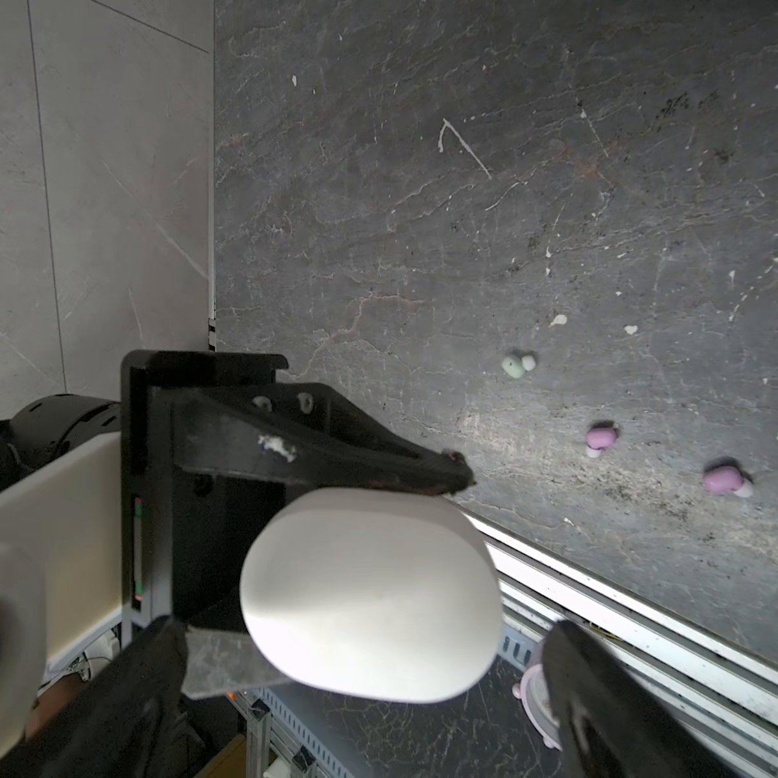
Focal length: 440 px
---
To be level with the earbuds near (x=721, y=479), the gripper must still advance 7.1 inches.
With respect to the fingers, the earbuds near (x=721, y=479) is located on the right.
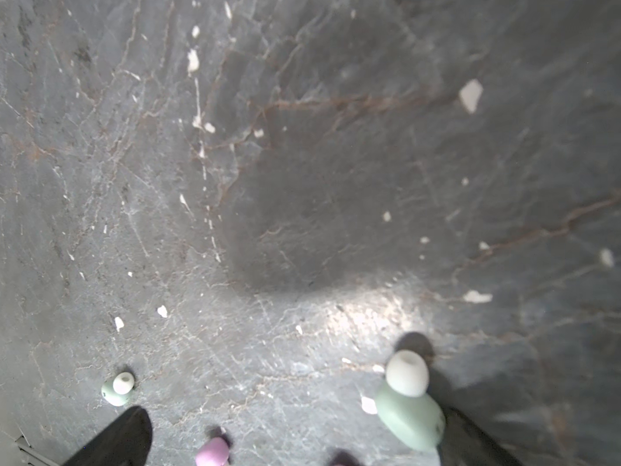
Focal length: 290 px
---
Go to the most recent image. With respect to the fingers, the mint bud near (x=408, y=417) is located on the right.
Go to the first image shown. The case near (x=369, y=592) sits 0.4 inches from the gripper's fingertips.
